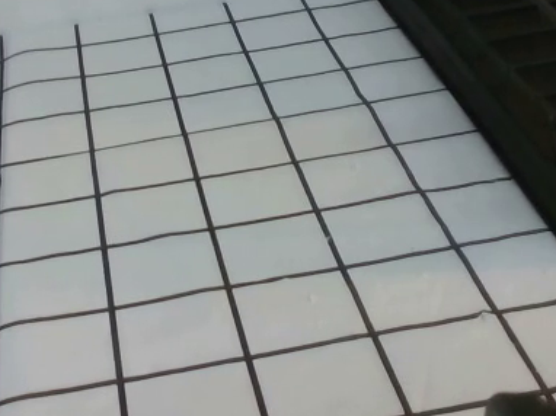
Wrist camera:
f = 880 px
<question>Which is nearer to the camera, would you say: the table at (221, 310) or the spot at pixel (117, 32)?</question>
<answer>The table at (221, 310) is closer.</answer>
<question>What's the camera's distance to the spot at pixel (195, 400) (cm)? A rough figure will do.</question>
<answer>I'd say 31 cm.</answer>
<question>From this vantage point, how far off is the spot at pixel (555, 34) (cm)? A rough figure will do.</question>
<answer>Looks like 50 cm.</answer>
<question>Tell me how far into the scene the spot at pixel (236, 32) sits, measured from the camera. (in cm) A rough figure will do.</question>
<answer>Looks like 54 cm.</answer>
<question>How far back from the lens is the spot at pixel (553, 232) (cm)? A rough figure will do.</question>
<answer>It's roughly 37 cm from the lens.</answer>
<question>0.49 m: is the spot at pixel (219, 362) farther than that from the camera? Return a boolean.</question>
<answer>false</answer>
